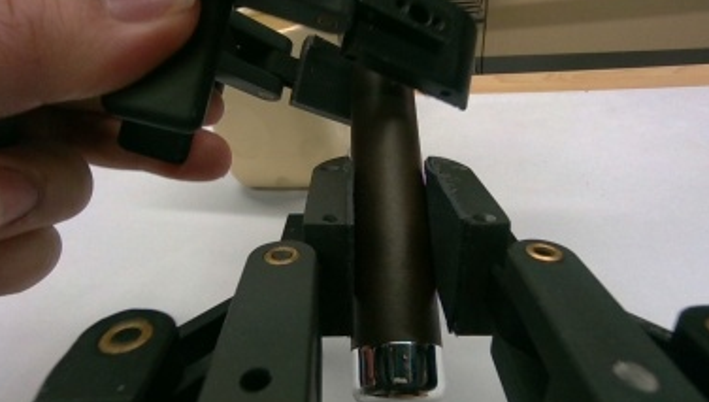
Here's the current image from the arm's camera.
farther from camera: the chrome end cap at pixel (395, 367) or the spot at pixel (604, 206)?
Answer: spot at pixel (604, 206)
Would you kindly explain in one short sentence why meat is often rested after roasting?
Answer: Resting helps the meat keep more of its juices when it is sliced.
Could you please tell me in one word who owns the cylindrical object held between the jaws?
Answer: Unknown
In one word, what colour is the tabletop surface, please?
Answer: White
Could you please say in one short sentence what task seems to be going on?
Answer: A cylindrical object seems to be being passed between a hand-operated gripper and another gripper.
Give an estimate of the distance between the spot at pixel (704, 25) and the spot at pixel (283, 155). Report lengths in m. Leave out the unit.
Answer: 1.659
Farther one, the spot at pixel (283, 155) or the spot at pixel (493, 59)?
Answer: spot at pixel (493, 59)
